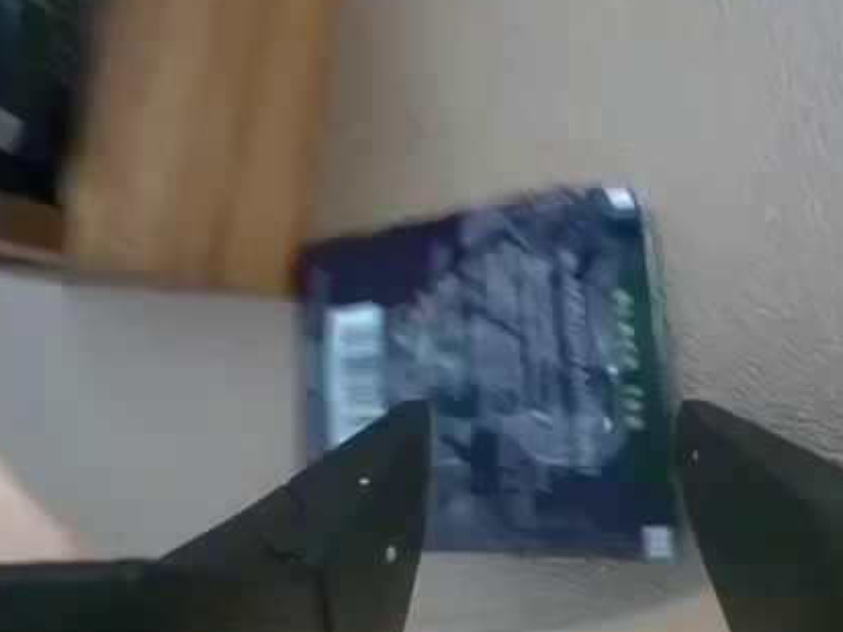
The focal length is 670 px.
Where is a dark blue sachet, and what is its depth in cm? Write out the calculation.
Pixel: (487, 363)
Opposite edges: (480, 207), (494, 552)
Size in pixels = √((494 − 480)² + (552 − 207)²) = 345 px
Real size ≈ 6.2 cm
Distance from the camera = focal length × real size / size in pixels = 670 × 6.2 / 345 = 12.0 cm
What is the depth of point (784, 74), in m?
0.114
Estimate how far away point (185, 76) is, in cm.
11.5
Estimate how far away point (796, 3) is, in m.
0.115
